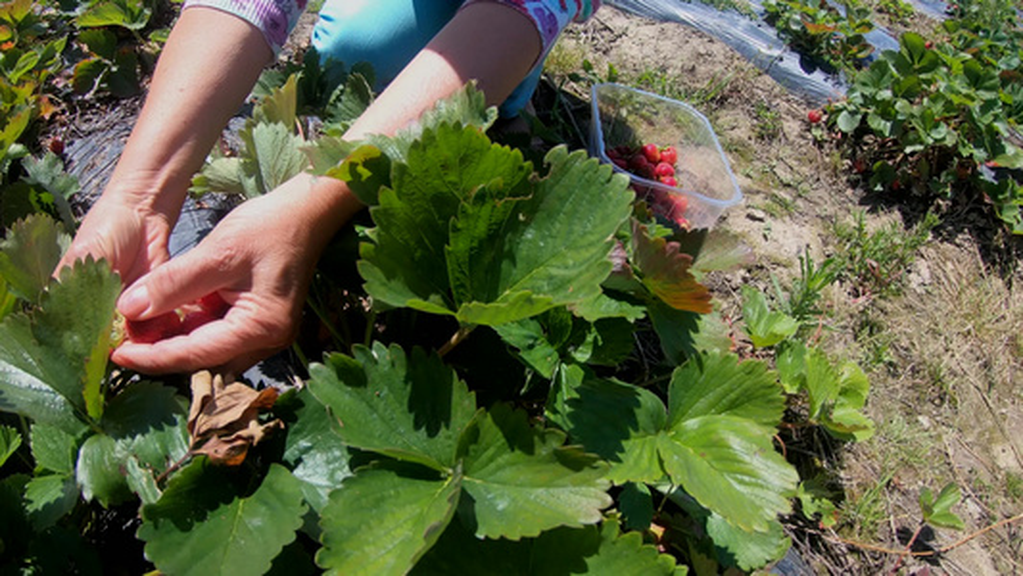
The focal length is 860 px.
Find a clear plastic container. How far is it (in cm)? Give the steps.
Position in the image: (665, 131)
Endpoints: (594, 87), (726, 208)
Size in pixels = sqrt((726 - 594)^2 + (208 - 87)^2) = 179 px
Real size ≈ 16.2 cm
Distance from the camera = focal length * real size / size in pixels = 860 * 16.2 / 179 = 77.8 cm
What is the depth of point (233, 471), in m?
0.30
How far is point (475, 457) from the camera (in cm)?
29.1
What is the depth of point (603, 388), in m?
0.33
